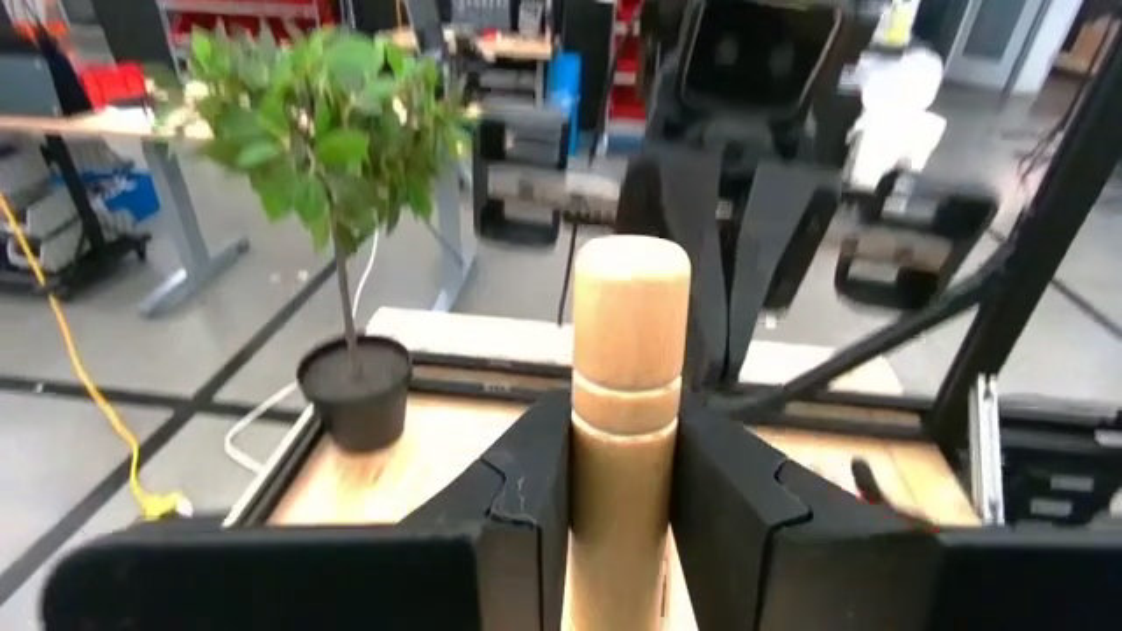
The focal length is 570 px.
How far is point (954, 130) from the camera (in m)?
4.923
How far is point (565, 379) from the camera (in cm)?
74.6
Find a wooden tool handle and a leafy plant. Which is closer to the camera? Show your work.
Wooden tool handle: pixel (633, 269), depth ≈ 7.8 cm
Leafy plant: pixel (333, 114), depth ≈ 43.3 cm
Compare the depths: 7.8 < 43.3
Closer to the camera: wooden tool handle
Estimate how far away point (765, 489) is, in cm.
6.6
